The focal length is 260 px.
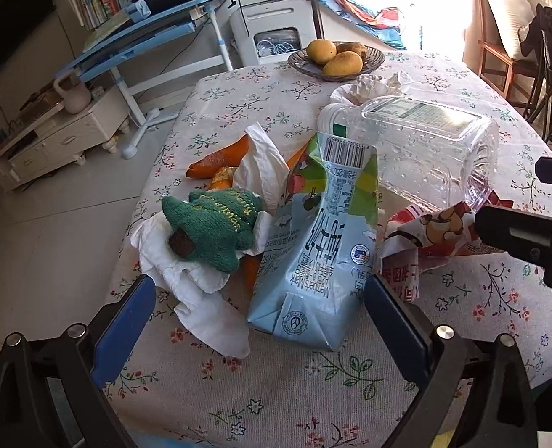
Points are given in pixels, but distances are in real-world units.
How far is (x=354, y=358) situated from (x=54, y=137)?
1706mm

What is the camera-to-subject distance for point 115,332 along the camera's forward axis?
69 millimetres

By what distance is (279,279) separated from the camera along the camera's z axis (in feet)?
0.378

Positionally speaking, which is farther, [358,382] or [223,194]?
[223,194]

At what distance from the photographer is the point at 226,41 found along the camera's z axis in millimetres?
966

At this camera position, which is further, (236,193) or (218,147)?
(218,147)

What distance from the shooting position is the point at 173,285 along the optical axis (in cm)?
14.5

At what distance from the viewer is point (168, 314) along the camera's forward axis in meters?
0.166

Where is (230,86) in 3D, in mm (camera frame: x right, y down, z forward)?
(-70, -216, 366)

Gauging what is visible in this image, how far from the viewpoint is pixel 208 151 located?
0.273m

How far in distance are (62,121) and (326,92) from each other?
149.7 centimetres

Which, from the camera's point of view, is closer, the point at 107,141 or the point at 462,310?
the point at 462,310

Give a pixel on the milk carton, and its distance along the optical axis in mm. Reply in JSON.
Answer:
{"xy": [310, 242], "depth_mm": 125}

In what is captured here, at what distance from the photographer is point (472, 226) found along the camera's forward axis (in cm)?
9.4

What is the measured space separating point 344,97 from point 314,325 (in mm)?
248

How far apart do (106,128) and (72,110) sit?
242mm

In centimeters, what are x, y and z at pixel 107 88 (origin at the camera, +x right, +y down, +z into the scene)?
(-91.5, -73.0, 106.0)

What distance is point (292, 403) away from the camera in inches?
4.73
